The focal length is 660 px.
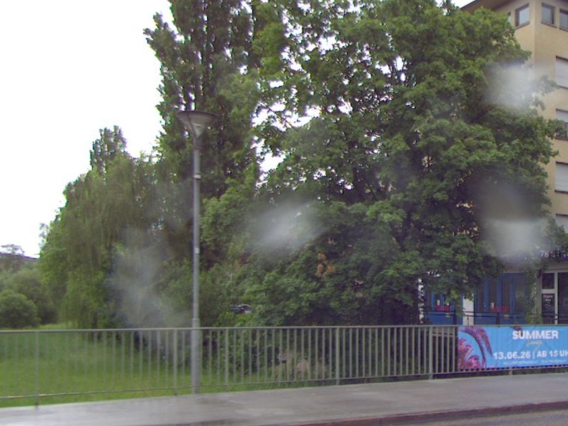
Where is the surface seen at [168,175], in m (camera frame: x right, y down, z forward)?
(-8.91, -2.69, 56.10)

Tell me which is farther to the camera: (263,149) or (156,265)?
(156,265)

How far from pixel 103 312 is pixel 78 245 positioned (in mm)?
21675

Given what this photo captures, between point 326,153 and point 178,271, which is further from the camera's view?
point 178,271

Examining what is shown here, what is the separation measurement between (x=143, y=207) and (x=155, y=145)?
9.53 m

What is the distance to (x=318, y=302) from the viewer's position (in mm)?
19924

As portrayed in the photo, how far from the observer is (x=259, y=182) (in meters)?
30.1

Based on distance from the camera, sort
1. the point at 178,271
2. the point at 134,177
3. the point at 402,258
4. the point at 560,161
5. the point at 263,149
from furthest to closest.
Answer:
the point at 134,177 > the point at 178,271 > the point at 560,161 > the point at 263,149 > the point at 402,258

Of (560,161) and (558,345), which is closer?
(558,345)

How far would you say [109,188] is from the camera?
1814 inches

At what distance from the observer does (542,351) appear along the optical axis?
13.2m

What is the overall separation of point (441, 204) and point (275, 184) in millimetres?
7557

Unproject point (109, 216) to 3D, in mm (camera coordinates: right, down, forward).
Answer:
(-11667, 390, 48707)

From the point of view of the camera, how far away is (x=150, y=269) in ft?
161

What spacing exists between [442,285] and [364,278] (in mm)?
2298

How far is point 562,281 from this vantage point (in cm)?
3973

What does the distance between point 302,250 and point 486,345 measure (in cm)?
879

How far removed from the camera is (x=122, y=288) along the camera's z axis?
50.7 m

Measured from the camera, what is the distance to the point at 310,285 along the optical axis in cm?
1992

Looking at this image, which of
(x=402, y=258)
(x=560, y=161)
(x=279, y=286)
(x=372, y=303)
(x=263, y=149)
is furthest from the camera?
(x=560, y=161)

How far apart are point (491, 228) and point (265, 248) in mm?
7906

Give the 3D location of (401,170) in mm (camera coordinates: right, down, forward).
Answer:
(3932, -1377, 21977)

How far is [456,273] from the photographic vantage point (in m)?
18.9
